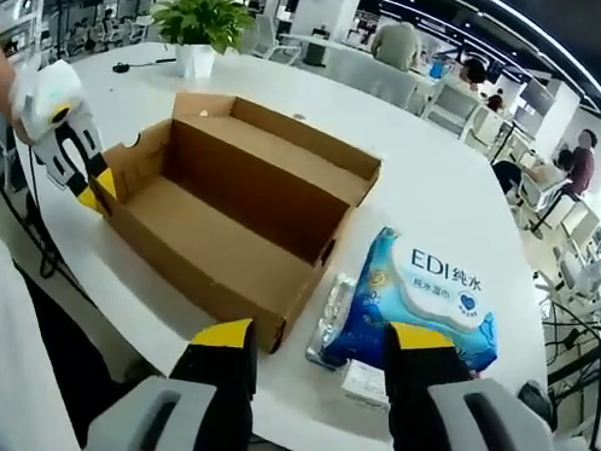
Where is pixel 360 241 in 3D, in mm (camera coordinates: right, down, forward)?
(88, 24, 368)

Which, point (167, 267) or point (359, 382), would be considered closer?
point (359, 382)

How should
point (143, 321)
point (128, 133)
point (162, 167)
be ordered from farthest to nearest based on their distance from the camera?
point (128, 133), point (162, 167), point (143, 321)

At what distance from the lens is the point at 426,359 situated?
6.7 cm

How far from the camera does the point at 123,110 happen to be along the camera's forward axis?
496 mm

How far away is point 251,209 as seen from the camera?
33.6 cm

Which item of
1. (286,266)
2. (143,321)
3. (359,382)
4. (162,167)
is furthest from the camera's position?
(162,167)

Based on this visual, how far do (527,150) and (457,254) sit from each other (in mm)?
2778

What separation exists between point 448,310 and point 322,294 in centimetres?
15.8

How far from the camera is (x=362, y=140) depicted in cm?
62.5

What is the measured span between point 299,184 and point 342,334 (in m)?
0.165

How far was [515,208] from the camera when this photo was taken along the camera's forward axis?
230.8 cm

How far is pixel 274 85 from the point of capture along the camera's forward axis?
0.810m

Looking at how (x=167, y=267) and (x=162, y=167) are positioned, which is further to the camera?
(x=162, y=167)

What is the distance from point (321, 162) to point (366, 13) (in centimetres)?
648.9

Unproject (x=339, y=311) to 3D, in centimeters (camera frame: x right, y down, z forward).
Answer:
(4.4, 9.9, 28.0)

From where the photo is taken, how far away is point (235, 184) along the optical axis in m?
0.325

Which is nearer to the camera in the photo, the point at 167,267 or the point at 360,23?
the point at 167,267

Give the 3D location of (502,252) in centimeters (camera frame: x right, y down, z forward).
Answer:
(45.3, 6.7, 44.0)

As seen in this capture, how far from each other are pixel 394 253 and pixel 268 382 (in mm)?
167

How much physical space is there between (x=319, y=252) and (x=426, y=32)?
6558 mm

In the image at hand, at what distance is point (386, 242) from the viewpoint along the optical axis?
0.214 metres

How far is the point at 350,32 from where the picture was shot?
4.635 meters
